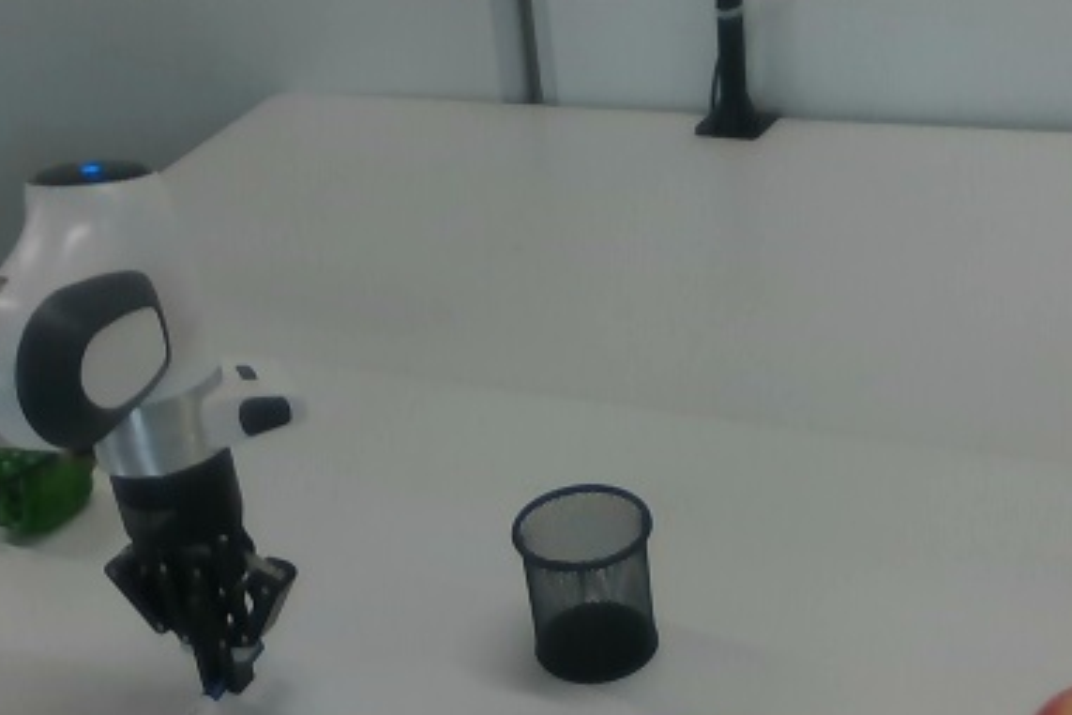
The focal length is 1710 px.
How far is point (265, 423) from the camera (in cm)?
102.2
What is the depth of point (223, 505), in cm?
103.7
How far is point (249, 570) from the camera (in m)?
1.056
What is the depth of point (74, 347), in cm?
87.9
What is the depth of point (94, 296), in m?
0.897
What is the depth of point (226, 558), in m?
1.050
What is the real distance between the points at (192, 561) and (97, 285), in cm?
22.1
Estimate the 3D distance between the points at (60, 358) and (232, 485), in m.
0.192
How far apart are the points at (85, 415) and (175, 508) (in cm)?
13.6
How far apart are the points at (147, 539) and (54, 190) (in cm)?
22.2
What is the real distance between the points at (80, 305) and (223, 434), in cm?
14.8
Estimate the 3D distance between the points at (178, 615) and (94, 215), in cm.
28.2
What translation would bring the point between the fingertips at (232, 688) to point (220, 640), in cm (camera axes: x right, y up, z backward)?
-0.1, 3.5, 3.8
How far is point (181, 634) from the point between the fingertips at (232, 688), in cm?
5.3
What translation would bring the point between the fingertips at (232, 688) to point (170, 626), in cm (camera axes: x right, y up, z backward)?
-3.7, 4.3, 2.1
